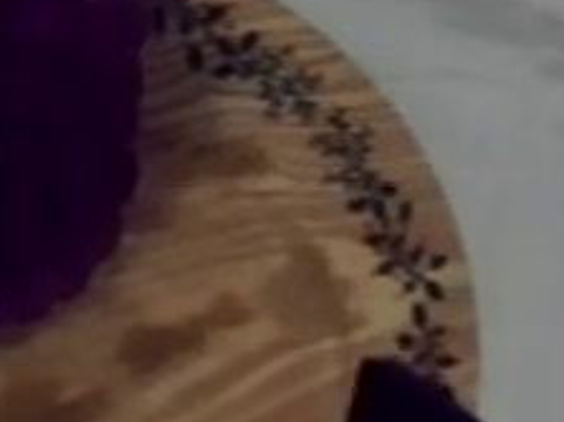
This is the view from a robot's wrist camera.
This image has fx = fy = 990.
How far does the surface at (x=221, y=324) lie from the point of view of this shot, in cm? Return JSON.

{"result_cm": 30.3}

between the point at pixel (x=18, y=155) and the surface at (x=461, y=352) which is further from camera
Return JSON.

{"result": "surface at (x=461, y=352)"}

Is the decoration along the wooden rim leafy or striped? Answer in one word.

Leafy

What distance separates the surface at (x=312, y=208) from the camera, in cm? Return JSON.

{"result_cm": 30.8}

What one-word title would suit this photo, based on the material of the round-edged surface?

Wood

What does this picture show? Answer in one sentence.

A round-edged wooden surface with a dark leafy vine pattern along its rim lies on a pale background, with a dark purple object on the left and a dark shape at the bottom.

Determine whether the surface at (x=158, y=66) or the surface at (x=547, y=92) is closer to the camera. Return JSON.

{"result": "surface at (x=158, y=66)"}

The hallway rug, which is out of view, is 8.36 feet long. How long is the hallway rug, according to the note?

8.36 feet

